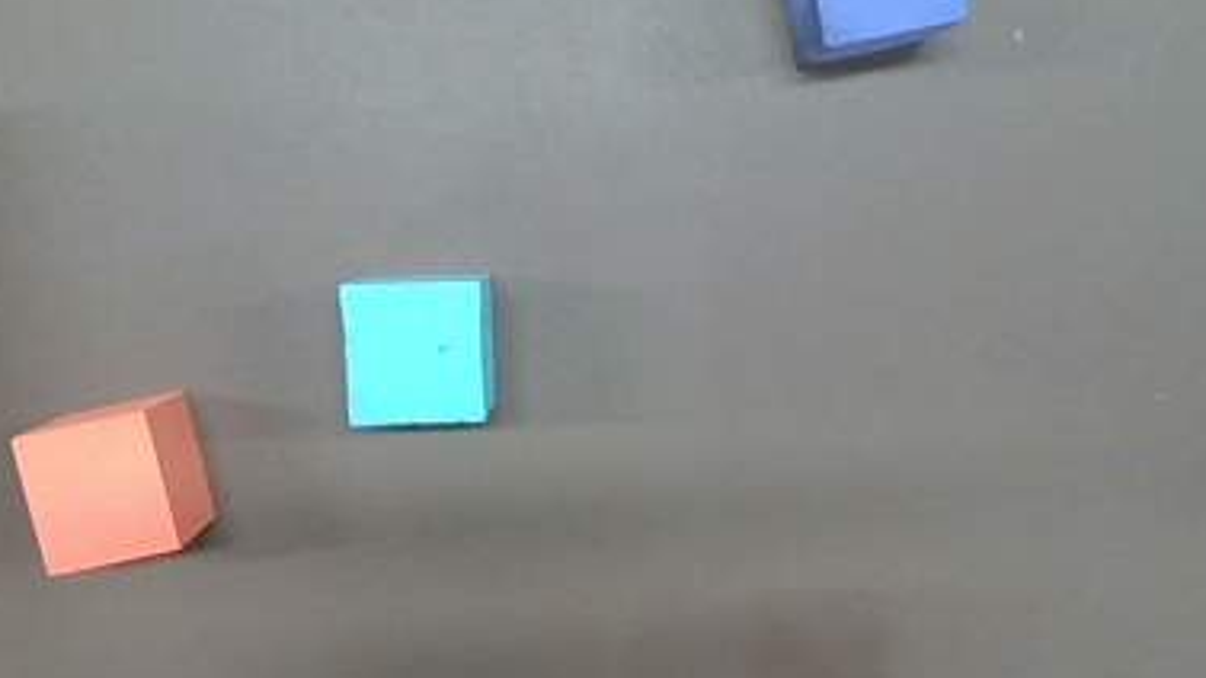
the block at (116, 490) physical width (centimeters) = 7.8
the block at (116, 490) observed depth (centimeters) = 52.5
